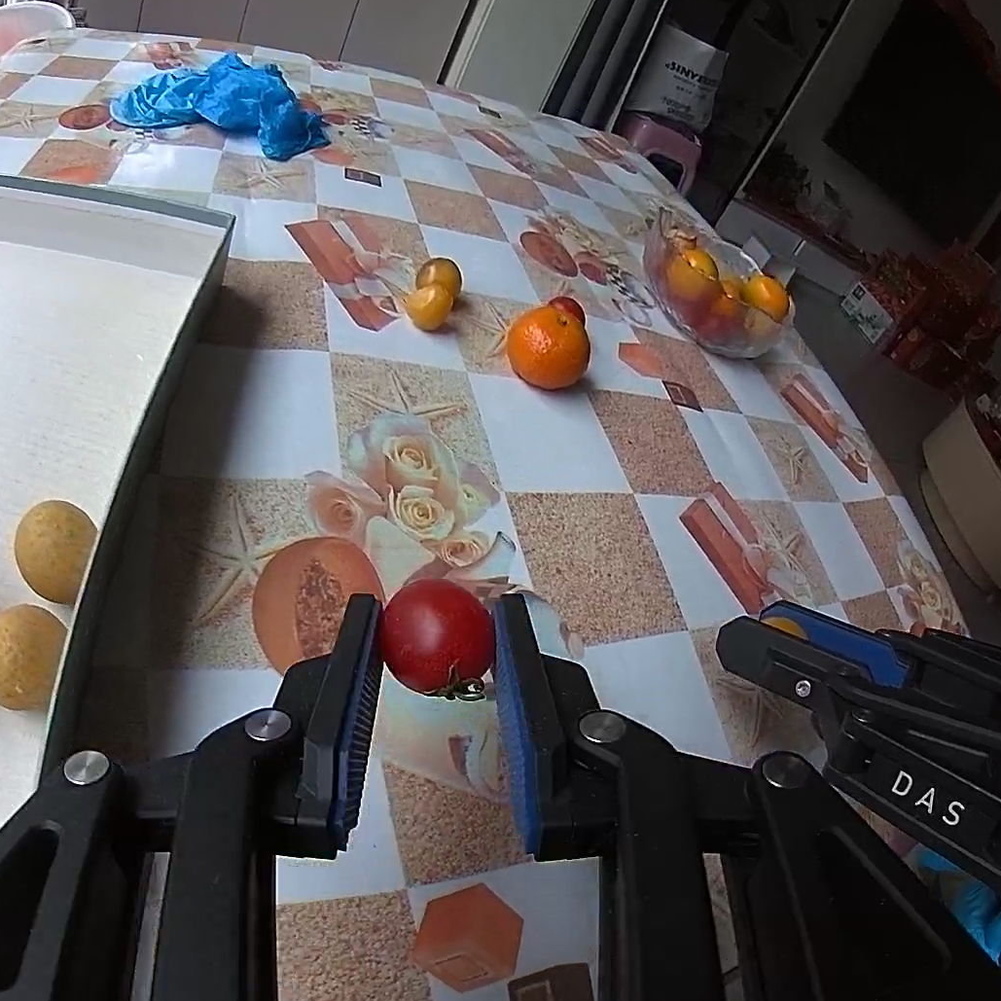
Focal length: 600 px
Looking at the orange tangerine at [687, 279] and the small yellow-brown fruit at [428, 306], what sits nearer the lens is the small yellow-brown fruit.
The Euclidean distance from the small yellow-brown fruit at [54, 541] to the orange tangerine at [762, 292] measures 17 inches.
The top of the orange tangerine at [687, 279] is 2 inches above the table.
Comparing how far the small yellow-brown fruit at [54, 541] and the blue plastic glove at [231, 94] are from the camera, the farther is the blue plastic glove.
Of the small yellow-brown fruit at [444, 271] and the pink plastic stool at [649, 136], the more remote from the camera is the pink plastic stool.
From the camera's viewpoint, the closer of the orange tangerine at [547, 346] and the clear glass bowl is the orange tangerine.
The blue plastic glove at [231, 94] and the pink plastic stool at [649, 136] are 64 inches apart.
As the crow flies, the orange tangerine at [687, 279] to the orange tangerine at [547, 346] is 6 inches.
